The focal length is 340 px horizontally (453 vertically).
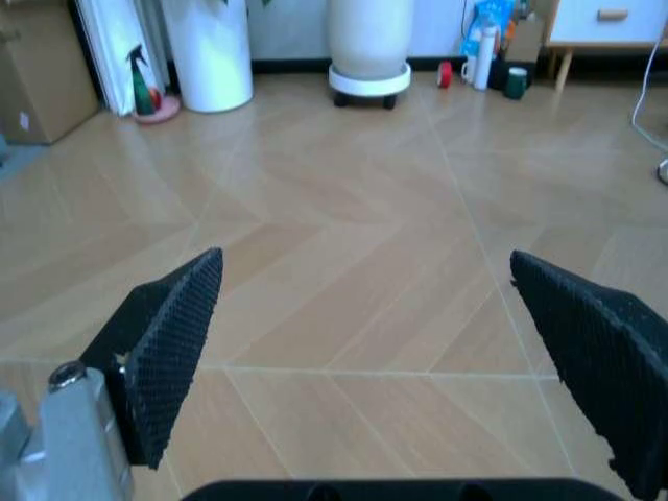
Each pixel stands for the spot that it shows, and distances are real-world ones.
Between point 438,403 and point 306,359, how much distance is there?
10.17 inches

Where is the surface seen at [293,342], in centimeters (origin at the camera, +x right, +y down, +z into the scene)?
(-7.9, 14.0, 70.7)

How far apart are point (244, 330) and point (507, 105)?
4.751 ft

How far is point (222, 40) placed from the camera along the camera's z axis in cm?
147.5

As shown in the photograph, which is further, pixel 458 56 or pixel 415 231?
pixel 458 56

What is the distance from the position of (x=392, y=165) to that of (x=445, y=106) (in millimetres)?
546

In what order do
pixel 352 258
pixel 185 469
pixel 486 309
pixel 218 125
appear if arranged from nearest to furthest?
pixel 185 469, pixel 486 309, pixel 352 258, pixel 218 125

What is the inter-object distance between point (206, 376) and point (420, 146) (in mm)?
995

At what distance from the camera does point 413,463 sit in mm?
546

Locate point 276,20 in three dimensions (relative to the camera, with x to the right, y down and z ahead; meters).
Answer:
(-0.312, -0.979, 1.887)

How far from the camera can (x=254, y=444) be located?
571mm

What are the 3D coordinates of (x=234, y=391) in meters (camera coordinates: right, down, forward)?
(-0.183, 0.195, 0.636)

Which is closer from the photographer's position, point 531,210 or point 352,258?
point 352,258

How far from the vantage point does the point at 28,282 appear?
0.848m

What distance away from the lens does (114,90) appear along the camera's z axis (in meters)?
1.543

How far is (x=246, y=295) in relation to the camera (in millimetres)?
798

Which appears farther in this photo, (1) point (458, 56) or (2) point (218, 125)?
(1) point (458, 56)

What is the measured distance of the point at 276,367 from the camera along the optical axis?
0.669m

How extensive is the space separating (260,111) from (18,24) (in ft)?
2.970

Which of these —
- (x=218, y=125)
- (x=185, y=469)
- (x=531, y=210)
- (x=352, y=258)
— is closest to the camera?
(x=185, y=469)

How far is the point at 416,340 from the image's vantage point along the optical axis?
707 mm

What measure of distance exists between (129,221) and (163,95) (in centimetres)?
96.7

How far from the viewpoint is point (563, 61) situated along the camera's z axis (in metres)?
1.641
